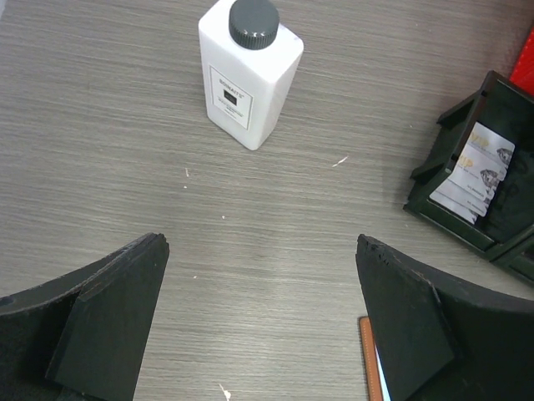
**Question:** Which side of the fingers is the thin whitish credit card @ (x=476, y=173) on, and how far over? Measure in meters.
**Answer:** For the thin whitish credit card @ (x=476, y=173): 0.27 meters to the right.

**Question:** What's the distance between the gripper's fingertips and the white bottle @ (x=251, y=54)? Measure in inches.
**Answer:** About 6 inches from the white bottle @ (x=251, y=54).

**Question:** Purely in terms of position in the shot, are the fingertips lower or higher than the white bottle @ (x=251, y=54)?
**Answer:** In the shot, the fingertips appear lower than the white bottle @ (x=251, y=54).

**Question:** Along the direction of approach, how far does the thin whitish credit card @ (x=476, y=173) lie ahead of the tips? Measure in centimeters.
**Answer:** Estimated 21 centimeters.

